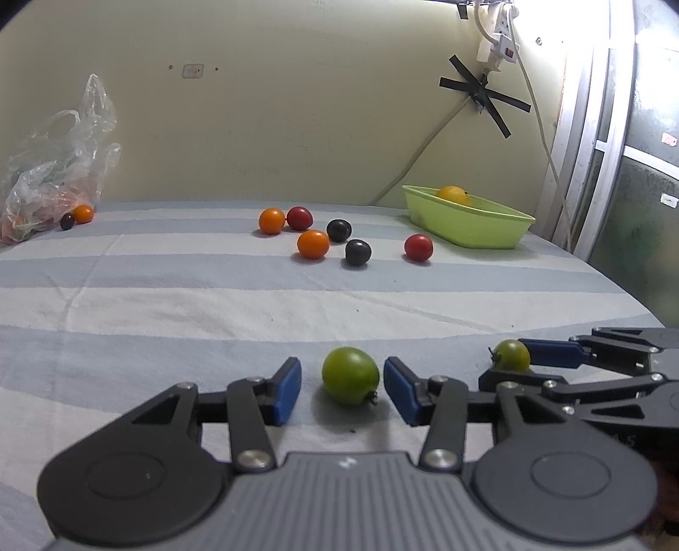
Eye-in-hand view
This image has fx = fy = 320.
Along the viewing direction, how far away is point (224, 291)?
Close to 0.231 m.

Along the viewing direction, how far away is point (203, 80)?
Close to 0.371 m.

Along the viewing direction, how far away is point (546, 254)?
Close to 0.451 m.

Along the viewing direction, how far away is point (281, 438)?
Close to 0.136 m.

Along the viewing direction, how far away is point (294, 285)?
Close to 0.254 m.

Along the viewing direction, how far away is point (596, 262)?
Close to 0.517 m.

